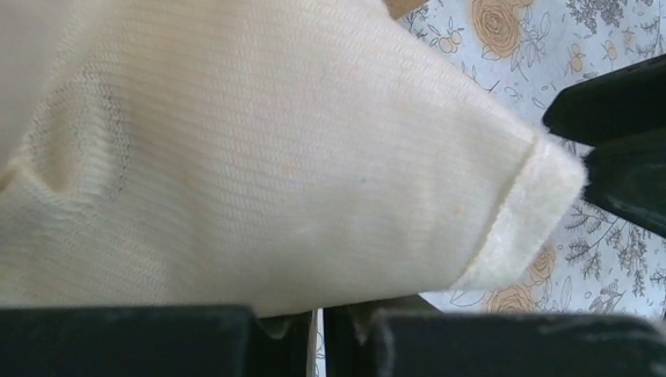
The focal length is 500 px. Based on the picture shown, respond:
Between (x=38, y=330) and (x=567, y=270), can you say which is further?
(x=567, y=270)

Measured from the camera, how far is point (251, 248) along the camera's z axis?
64 mm

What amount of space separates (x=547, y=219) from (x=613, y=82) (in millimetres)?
74

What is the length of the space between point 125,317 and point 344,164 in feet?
0.115

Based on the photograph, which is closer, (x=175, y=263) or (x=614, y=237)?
(x=175, y=263)

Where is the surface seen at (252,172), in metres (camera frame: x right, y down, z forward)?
(-0.010, -0.002, 0.060)

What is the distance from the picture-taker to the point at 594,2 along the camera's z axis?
1.163 feet

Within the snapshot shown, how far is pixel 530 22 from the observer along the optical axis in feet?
1.031

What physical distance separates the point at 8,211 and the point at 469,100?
0.058 m

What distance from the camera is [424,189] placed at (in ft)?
0.224

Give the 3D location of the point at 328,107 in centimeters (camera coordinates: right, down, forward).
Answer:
(-0.1, -1.0, 6.1)

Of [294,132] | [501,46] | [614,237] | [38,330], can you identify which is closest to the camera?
[38,330]

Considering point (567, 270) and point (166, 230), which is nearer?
point (166, 230)

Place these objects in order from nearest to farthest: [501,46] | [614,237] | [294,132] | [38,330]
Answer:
[38,330] → [294,132] → [501,46] → [614,237]

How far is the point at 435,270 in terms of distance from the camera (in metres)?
0.074

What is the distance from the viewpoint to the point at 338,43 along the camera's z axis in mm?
61

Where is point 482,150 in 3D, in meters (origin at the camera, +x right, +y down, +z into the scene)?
(0.021, -0.005, 0.070)

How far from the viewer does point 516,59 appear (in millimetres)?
303

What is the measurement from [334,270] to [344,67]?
2.8cm

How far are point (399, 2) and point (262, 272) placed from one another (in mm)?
63

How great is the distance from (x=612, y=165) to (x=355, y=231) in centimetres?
7.5

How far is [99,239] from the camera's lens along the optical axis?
0.062 metres

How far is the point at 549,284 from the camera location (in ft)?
0.958
